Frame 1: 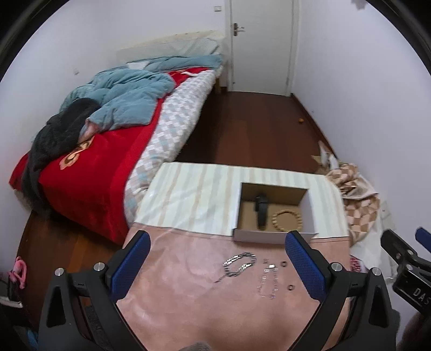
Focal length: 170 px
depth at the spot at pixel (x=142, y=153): 50.9 cm
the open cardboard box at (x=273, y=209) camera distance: 40.1 cm
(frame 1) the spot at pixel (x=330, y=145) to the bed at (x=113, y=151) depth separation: 66.6 cm
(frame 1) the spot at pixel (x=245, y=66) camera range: 176.8 cm
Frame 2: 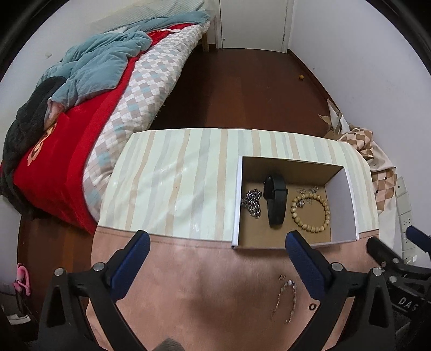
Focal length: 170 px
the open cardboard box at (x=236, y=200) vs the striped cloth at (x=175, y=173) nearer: the open cardboard box
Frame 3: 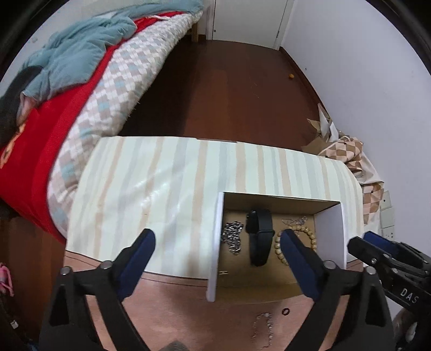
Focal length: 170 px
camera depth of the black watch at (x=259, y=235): 18.2 cm
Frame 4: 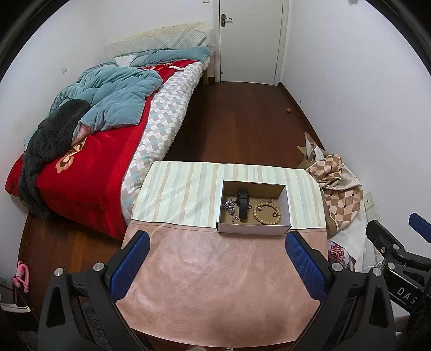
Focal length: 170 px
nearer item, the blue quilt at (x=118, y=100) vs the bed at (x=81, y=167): the bed
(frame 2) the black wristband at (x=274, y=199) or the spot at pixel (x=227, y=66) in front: the black wristband at (x=274, y=199)
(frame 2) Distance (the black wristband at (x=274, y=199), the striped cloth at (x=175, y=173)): 17.6 cm
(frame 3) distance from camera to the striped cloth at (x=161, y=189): 24.2 cm
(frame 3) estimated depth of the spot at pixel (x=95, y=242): 19.6 cm
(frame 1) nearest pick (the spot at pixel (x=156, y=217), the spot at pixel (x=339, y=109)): the spot at pixel (x=156, y=217)
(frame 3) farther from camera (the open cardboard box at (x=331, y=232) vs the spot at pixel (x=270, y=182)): the spot at pixel (x=270, y=182)
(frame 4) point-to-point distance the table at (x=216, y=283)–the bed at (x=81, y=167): 61.8 cm
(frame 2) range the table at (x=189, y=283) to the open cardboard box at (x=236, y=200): 14.6 cm
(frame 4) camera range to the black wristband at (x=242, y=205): 41.3 cm
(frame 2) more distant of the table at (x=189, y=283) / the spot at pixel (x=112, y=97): the spot at pixel (x=112, y=97)
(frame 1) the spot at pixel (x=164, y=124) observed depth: 64.2 cm
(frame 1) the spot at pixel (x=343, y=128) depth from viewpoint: 93.6 cm
